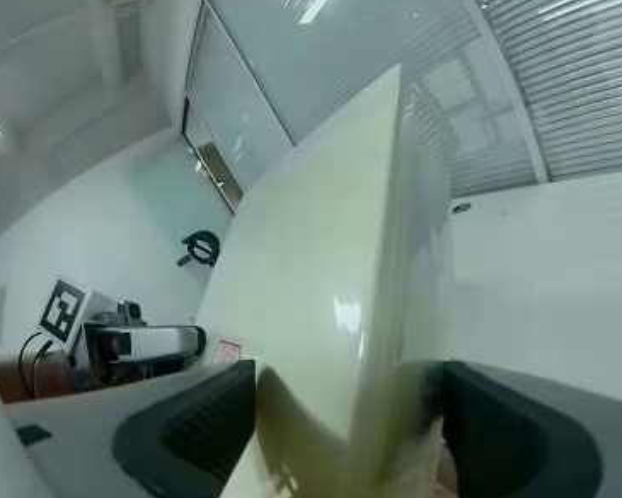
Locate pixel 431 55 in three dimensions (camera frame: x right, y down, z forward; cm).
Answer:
(34.2, -57.1, 58.6)

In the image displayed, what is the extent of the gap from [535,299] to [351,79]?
3.035 ft

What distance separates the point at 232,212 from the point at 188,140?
104.4 centimetres

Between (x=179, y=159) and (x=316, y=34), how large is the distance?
2.58 metres

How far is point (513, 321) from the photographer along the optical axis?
0.31 meters

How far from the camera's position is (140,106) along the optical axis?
8.709ft

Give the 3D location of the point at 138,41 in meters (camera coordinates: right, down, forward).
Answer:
(-2.105, -2.334, 2.249)

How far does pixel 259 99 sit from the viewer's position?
52.68 inches

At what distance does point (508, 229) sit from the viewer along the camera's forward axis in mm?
487

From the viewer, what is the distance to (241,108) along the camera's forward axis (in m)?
1.54

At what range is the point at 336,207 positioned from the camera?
4.44 inches

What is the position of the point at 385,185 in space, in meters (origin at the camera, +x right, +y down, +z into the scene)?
(0.029, -0.025, 0.096)

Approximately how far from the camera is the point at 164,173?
2778mm

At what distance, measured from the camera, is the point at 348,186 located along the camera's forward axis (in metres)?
0.11

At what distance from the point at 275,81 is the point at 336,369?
55.44 inches

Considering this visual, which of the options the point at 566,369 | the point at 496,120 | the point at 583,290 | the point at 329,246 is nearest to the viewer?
the point at 329,246

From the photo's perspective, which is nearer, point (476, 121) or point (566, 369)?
point (566, 369)

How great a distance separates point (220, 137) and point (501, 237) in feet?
7.12

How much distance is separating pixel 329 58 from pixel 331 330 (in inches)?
42.66

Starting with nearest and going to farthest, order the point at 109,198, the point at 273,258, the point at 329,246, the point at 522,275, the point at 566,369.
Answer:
the point at 329,246, the point at 273,258, the point at 566,369, the point at 522,275, the point at 109,198

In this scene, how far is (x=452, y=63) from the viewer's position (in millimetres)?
560

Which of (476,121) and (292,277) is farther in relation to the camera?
(476,121)

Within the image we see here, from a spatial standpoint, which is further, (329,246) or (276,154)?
(276,154)
